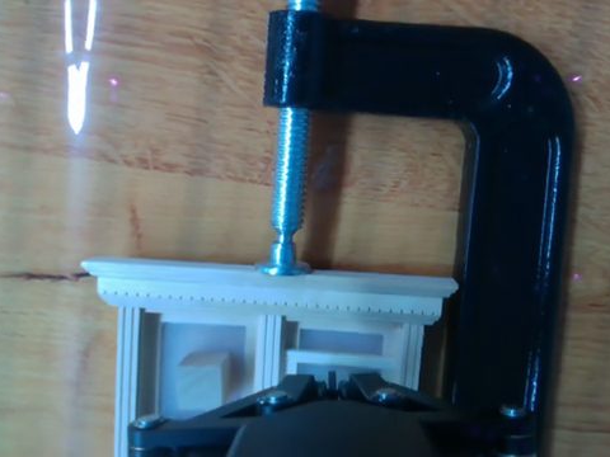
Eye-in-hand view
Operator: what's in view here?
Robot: A C-clamp, a white piece with moulded trim and panels, a small block, a wood surface and part of a dark gripper.
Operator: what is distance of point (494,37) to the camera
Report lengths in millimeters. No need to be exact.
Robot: Roughly 236 mm.
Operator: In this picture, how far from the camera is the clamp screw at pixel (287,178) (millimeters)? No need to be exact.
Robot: Roughly 244 mm from the viewpoint.
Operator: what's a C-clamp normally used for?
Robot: It holds workpieces firmly in place, for example while gluing or cutting.
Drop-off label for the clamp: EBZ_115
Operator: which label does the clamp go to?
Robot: EBZ_115
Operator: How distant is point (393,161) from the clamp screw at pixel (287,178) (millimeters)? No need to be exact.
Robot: roughly 52 mm
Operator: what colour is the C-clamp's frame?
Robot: Black
